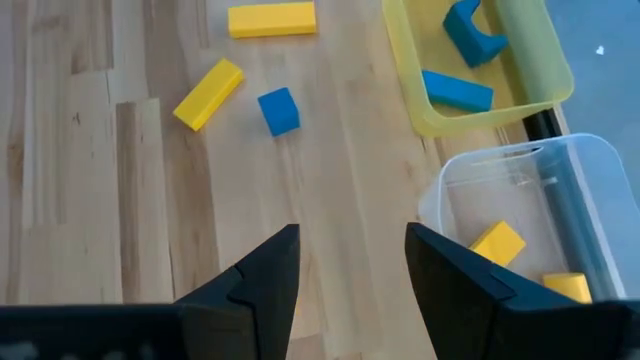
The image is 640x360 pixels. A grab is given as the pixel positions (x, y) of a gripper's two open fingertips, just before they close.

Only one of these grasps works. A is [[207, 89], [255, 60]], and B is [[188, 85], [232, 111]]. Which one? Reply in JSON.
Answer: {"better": "B", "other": "finger_hits_object"}

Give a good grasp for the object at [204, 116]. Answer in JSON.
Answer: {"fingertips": [[193, 84], [229, 109]]}

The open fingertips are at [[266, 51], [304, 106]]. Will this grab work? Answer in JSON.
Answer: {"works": false, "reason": "slips"}

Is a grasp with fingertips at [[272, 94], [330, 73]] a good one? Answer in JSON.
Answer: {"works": false, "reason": "finger_hits_object"}

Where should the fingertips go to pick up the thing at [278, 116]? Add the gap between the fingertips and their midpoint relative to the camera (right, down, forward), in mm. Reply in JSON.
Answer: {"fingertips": [[255, 127], [304, 106]], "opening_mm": 53, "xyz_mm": [-46, -64, 322]}

